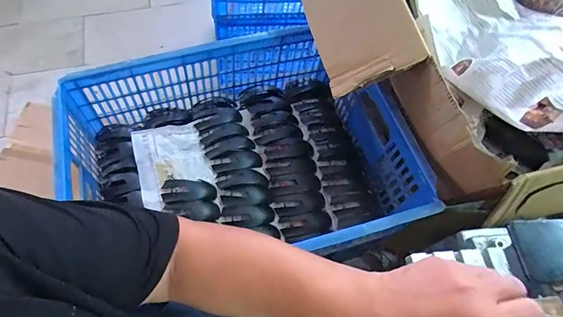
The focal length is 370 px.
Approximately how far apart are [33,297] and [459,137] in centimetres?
59.8

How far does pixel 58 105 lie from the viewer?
0.66 meters

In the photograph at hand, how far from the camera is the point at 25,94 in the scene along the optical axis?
4.261 ft

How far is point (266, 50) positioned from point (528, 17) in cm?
49.4

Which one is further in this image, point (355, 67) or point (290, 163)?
point (290, 163)

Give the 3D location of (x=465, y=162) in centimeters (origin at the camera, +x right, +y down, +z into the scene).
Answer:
(29.3, 0.5, 63.3)

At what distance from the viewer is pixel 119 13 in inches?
62.04

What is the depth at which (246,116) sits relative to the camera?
2.922ft

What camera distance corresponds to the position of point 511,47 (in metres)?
0.64

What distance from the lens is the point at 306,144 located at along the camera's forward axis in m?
0.89

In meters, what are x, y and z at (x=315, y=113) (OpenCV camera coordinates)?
(0.082, -0.114, 0.937)

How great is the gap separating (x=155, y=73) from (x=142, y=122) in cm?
17.4

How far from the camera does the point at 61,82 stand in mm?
704

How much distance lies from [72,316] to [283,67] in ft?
2.46

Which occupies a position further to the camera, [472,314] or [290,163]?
[290,163]

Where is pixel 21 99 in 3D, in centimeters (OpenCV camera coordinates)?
(-100.0, -22.5, 130.8)

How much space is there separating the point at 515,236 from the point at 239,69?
612 millimetres

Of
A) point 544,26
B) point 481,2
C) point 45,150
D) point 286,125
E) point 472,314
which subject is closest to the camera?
point 472,314

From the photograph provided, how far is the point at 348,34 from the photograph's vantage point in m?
0.69

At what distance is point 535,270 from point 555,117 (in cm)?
21.7

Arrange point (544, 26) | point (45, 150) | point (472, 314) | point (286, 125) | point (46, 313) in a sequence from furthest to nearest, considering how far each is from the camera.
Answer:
point (45, 150)
point (286, 125)
point (544, 26)
point (472, 314)
point (46, 313)

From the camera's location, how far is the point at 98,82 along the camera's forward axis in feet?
2.38

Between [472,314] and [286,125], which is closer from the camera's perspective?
[472,314]
